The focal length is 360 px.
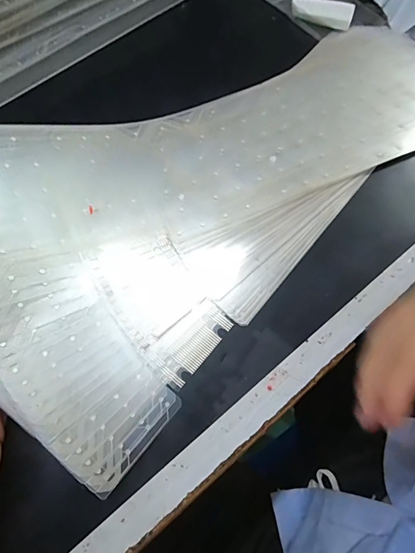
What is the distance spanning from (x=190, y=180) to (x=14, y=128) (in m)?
0.127

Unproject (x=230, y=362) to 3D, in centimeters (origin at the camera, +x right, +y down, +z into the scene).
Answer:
(1.5, 5.9, 24.2)

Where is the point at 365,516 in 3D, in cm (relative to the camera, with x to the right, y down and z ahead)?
(14.0, 21.4, 31.0)

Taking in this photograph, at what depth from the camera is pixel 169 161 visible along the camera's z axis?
0.293m

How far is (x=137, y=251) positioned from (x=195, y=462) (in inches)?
5.82

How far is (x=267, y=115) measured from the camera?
312 mm

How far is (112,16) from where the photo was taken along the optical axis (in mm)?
354

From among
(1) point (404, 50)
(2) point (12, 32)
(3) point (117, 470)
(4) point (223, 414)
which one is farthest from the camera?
(1) point (404, 50)

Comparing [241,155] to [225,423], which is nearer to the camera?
[225,423]

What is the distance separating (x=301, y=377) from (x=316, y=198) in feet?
0.445

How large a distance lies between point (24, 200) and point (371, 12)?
366mm

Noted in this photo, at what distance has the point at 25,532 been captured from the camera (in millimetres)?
197

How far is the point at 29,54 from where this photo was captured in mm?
329

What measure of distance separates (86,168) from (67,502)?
0.225 metres

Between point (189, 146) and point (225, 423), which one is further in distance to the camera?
point (189, 146)

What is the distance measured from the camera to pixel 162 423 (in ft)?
0.736

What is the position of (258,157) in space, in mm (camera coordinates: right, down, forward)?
(40, -92, 296)

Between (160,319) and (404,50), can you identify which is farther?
(404,50)

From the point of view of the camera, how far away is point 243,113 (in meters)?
0.312

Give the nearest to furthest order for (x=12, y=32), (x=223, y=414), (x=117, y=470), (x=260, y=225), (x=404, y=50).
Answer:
(x=117, y=470) < (x=223, y=414) < (x=260, y=225) < (x=12, y=32) < (x=404, y=50)

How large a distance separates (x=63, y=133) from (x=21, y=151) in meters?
0.035

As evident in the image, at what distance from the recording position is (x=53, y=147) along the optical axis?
10.25 inches

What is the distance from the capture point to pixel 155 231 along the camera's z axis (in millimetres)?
270
